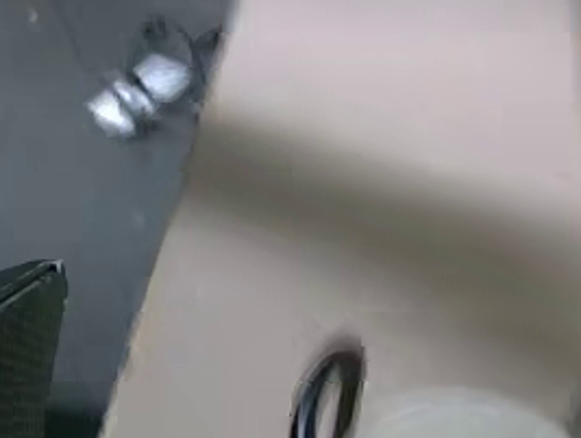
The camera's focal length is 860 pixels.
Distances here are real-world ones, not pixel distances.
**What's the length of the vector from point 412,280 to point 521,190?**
87 millimeters

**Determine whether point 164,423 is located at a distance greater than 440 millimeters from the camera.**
nope

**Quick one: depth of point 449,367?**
352 millimeters

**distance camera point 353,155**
446 millimeters

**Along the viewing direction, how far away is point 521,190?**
433 millimeters

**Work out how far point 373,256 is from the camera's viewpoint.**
396 millimeters

